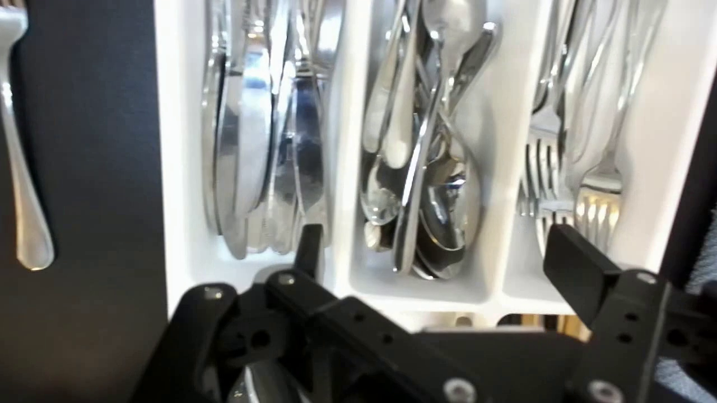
Of the spot at pixel (591, 369) and the spot at pixel (463, 218), the shallower in depth is the spot at pixel (591, 369).
In terms of distance to the camera, between the spot at pixel (359, 208) and the spot at pixel (315, 313) the larger belongs to the spot at pixel (359, 208).
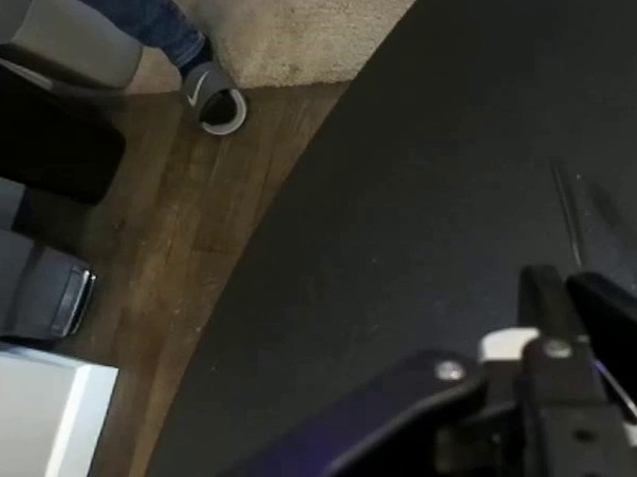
Of the spot at pixel (198, 296) and the spot at pixel (382, 130), the shallower in depth is the spot at pixel (382, 130).
In terms of distance to the camera, between the spot at pixel (542, 301) and the spot at pixel (385, 52) the larger belongs to the spot at pixel (385, 52).
